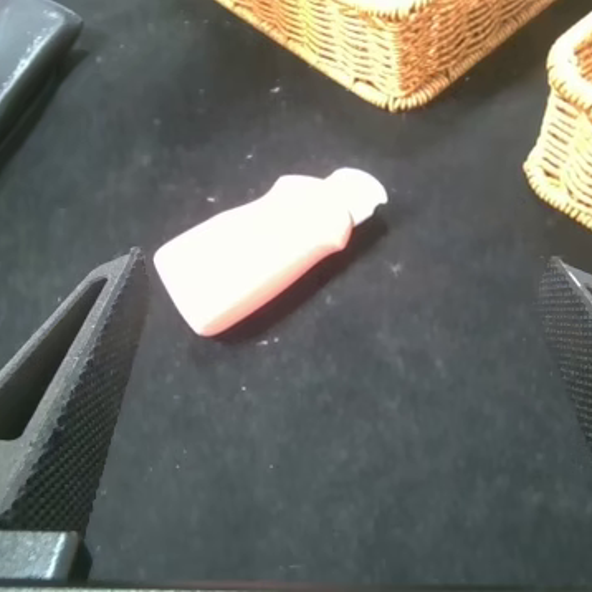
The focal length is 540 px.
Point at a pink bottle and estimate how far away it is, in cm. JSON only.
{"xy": [257, 253], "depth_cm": 25.5}
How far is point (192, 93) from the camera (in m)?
0.358
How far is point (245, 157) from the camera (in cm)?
32.0
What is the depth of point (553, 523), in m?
0.200
